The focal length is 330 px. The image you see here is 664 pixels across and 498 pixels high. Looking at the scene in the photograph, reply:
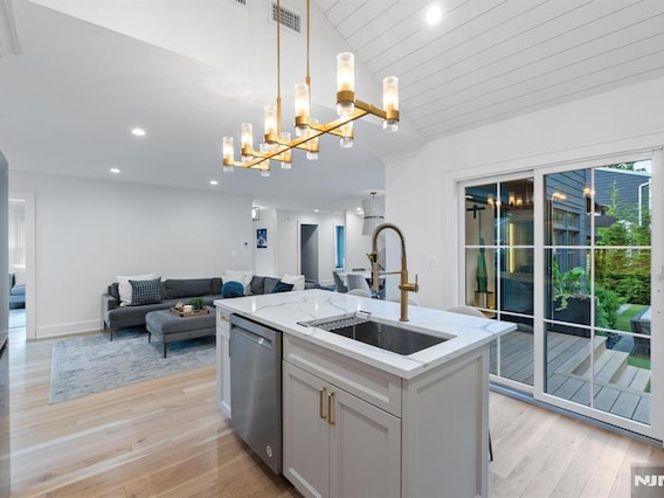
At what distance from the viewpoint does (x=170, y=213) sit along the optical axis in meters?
6.32

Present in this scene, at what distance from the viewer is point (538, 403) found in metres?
2.78

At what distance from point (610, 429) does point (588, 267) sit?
3.87 ft

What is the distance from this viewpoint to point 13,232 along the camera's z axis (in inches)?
331

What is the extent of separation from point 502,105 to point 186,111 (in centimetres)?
262

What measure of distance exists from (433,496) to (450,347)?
588 millimetres

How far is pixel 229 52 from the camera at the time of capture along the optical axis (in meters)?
2.12

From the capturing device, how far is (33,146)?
3.68 metres

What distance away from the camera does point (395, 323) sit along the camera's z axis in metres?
1.86

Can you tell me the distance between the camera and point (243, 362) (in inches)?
82.9

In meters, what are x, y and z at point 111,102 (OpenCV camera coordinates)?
(-1.70, -1.13, 2.56)

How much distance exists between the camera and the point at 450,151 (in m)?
3.32

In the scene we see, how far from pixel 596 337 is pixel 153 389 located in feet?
12.6

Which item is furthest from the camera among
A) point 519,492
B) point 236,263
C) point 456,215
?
point 236,263

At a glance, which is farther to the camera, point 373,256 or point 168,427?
point 168,427

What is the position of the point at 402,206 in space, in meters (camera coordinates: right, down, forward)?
(0.81, -0.49, 3.81)

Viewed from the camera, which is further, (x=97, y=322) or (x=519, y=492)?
(x=97, y=322)

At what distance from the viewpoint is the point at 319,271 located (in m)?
11.0

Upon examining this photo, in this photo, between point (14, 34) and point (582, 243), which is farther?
point (582, 243)

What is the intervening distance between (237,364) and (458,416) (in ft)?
4.52

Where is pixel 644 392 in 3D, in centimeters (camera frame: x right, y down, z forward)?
(226, 104, 241)

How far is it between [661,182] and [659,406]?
147 centimetres

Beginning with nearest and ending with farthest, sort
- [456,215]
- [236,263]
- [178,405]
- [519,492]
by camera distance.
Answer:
[519,492] → [178,405] → [456,215] → [236,263]
